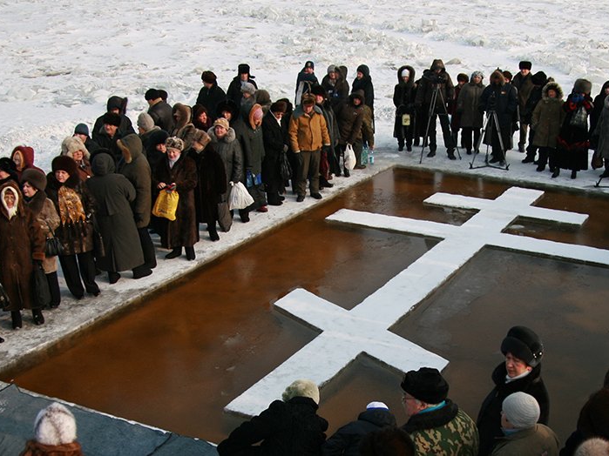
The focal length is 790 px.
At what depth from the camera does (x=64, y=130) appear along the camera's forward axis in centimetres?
1421

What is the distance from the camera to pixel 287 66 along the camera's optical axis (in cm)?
2090

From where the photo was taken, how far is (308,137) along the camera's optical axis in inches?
402

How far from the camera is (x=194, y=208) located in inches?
336

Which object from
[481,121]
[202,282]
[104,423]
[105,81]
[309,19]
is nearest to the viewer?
[104,423]

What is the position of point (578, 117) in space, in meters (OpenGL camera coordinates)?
(3.85, 1.56, -10.97)

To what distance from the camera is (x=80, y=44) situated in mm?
24003

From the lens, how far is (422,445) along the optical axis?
12.8ft

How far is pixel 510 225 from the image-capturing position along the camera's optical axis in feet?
32.0

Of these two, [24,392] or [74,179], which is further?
[74,179]

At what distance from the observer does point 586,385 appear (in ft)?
20.4

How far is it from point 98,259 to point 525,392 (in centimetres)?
481

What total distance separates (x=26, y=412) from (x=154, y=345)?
4.49 feet

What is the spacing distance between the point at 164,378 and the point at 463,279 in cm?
344

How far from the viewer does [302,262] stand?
870 cm

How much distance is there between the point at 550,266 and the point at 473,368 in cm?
251

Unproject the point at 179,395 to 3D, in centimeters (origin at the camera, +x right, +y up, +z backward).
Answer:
(-98, -131, -618)

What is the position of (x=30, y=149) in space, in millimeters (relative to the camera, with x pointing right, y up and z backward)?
(-2627, 755, -7581)

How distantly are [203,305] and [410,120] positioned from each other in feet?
20.6

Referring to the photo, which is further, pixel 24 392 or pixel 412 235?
pixel 412 235

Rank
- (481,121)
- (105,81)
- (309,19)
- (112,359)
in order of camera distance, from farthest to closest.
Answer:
(309,19) → (105,81) → (481,121) → (112,359)

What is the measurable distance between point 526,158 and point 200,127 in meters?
5.39

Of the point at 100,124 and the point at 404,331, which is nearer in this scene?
the point at 404,331
